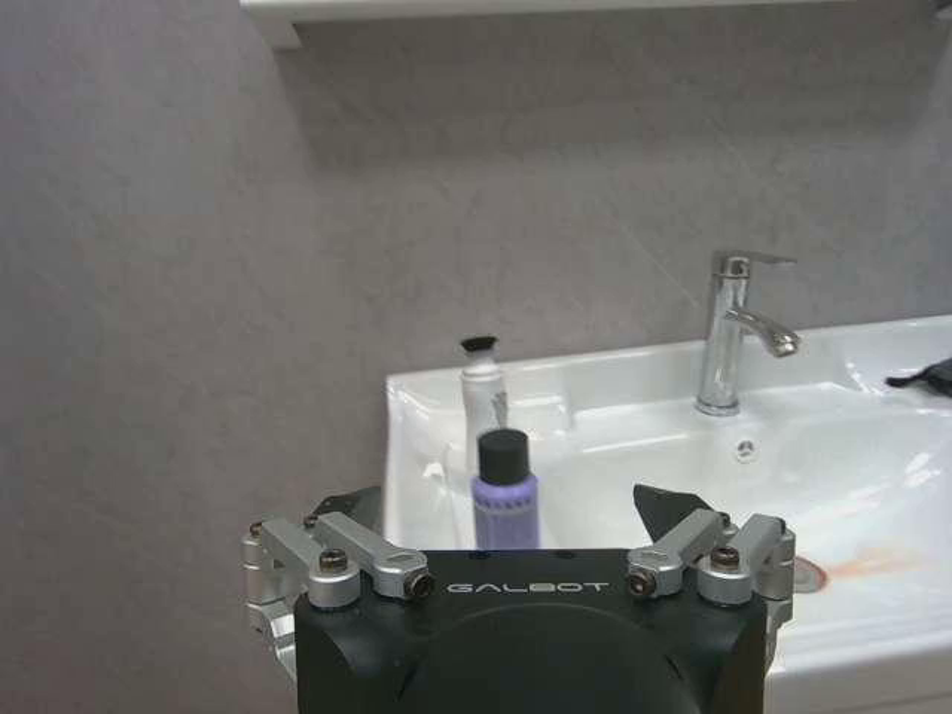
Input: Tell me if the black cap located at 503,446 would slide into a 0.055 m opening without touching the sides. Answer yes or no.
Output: yes
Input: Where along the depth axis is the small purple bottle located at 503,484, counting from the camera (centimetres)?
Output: 36.8 cm
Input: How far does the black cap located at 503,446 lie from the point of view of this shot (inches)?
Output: 14.5 in
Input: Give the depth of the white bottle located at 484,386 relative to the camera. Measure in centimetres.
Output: 51.4 cm
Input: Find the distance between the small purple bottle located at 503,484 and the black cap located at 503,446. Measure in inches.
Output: 0.9 in
